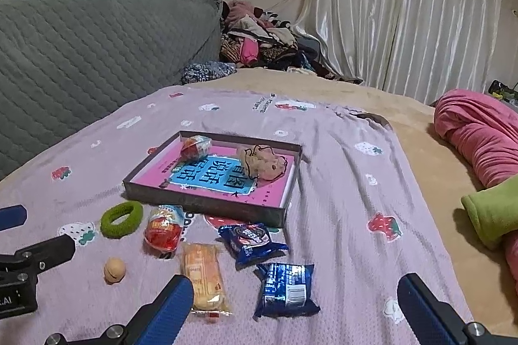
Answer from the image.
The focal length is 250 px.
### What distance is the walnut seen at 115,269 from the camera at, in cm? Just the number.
24.8

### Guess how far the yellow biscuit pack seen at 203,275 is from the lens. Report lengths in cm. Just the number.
25.5

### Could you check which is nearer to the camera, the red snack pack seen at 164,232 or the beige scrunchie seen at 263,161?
red snack pack

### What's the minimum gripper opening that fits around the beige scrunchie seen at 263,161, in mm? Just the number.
99

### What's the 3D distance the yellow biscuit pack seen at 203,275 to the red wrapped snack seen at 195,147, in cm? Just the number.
31.7

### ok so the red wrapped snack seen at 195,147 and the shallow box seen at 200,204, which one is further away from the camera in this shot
red wrapped snack

